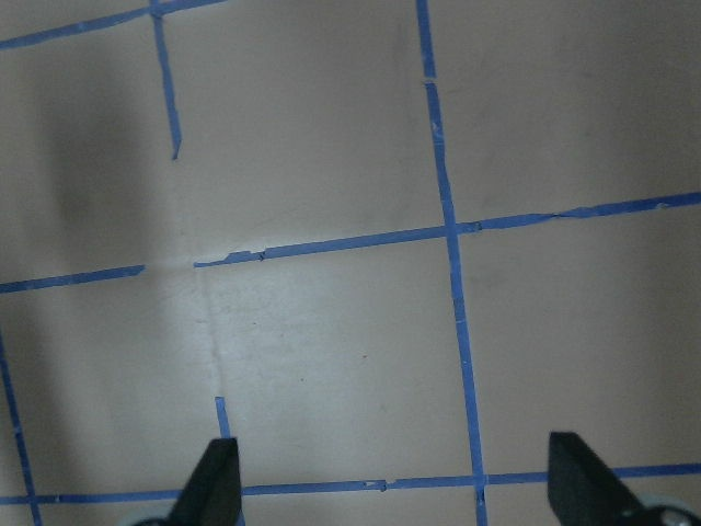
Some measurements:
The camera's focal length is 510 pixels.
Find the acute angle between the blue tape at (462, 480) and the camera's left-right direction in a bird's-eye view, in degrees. 7 degrees
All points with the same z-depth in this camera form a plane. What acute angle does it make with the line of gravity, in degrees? 79 degrees
